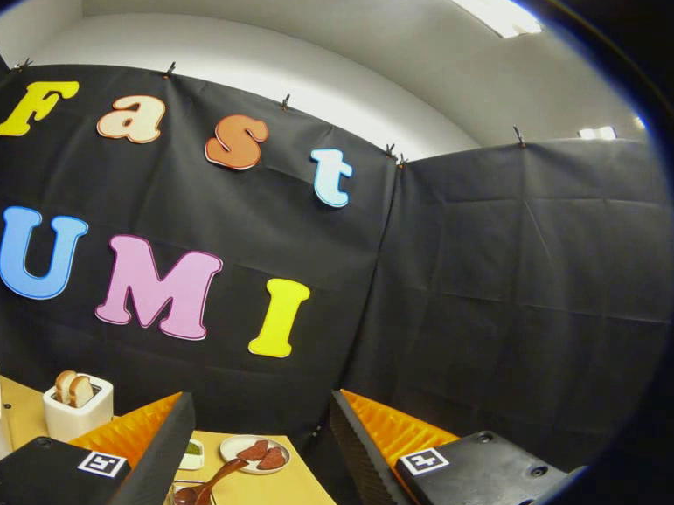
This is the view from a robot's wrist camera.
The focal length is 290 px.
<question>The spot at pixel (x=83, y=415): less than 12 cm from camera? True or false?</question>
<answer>False</answer>
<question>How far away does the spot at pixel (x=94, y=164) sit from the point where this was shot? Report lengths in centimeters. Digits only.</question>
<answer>60</answer>
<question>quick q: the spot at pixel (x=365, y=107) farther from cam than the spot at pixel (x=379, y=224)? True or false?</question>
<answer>True</answer>
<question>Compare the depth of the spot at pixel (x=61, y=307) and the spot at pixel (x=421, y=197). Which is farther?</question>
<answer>spot at pixel (x=421, y=197)</answer>
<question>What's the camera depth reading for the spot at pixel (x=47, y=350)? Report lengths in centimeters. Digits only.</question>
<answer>46</answer>
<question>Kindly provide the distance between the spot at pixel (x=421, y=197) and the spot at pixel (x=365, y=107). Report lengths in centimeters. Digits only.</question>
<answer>129</answer>
